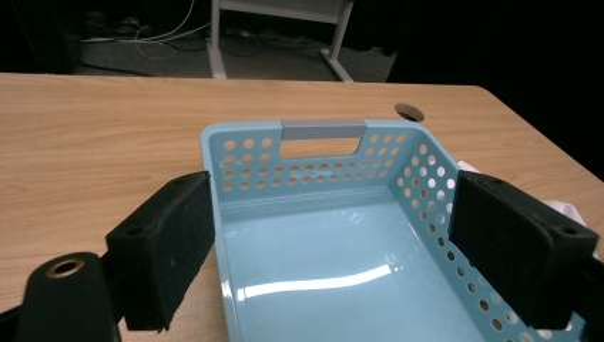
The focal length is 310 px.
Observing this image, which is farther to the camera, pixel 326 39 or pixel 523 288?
pixel 326 39

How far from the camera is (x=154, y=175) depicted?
292mm

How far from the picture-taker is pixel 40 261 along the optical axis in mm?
218

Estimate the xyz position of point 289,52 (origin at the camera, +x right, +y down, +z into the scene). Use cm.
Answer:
(-8.0, -75.6, 195.6)

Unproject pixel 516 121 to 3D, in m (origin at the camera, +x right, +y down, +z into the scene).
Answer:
(0.384, -0.089, 0.550)

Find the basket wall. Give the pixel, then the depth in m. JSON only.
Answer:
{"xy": [314, 167], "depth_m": 0.292}

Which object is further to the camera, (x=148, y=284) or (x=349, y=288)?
(x=349, y=288)

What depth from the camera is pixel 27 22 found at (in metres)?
1.054

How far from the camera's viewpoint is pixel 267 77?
1673 millimetres

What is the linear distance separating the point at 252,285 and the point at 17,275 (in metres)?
0.159

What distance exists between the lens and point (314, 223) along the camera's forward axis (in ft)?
0.963

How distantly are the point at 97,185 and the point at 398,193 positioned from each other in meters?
0.291

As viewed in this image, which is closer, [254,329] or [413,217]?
[254,329]

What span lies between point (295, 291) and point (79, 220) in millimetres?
182

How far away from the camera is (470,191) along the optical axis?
0.088m

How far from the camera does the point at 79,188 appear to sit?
26.5 centimetres

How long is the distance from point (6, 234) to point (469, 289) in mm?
364

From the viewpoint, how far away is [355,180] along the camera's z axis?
325 mm
